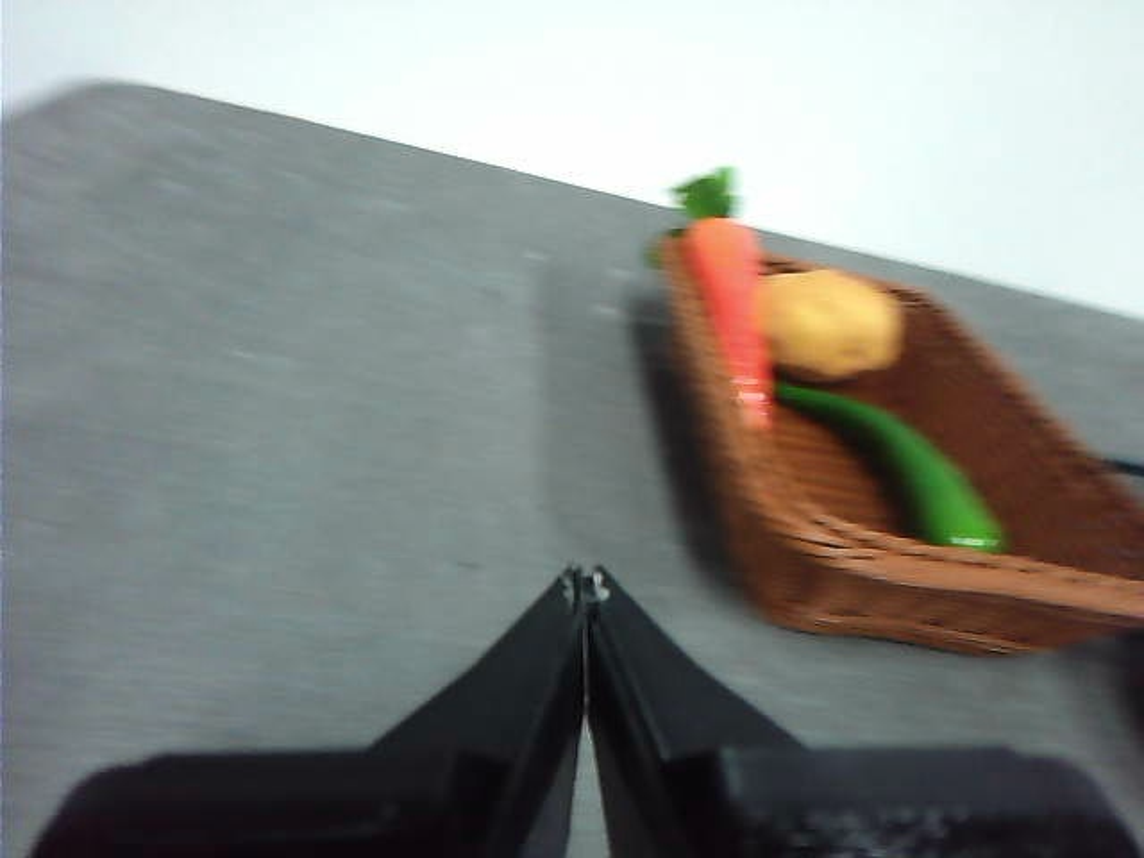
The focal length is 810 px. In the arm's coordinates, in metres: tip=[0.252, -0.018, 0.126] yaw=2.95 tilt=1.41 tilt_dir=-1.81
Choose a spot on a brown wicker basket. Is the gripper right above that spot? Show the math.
Brown wicker basket: pixel (966, 581)
Going straight down, the gripper lands: below the picture
Offset right in the picture ≈ 0.142 m
Offset up in the picture ≈ 0.102 m
Picture right, in the arm's axes = (cos(yaw), sin(yaw)) = (cos(2.95), sin(2.95)) = (-0.982, 0.190)
Picture up, in the arm's axes = (-sin(yaw), cos(yaw)) = (-0.190, -0.982)
Move = offset right × picture right + offset up × picture up = 0.142 × (-0.982, 0.190) + 0.102 × (-0.190, -0.982) = (-0.159, -0.073) m
Goal = tip + move = (0.252, -0.018) + (-0.159, -0.073) = (0.093, -0.091) m
Distance to move = √((-0.159)² + (-0.073)²) = 0.175 m
Lined up (within 0.02 m)? 0.175 ≥ 0.02, so no
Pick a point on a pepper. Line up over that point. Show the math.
Pepper: pixel (892, 463)
Going straight down, the gripper lands: below the picture
Offset right in the picture ≈ 0.174 m
Offset up in the picture ≈ 0.226 m
Picture right, in the arm's axes = (cos(yaw), sin(yaw)) = (cos(2.95), sin(2.95)) = (-0.982, 0.190)
Picture up, in the arm's axes = (-sin(yaw), cos(yaw)) = (-0.190, -0.982)
Move = offset right × picture right + offset up × picture up = 0.174 × (-0.982, 0.190) + 0.226 × (-0.190, -0.982) = (-0.214, -0.189) m
Goal = tip + move = (0.252, -0.018) + (-0.214, -0.189) = (0.038, -0.207) m
Distance to move = √((-0.214)² + (-0.189)²) = 0.286 m
Lined up before moving (within 0.02 m)? 0.286 ≥ 0.02, so no
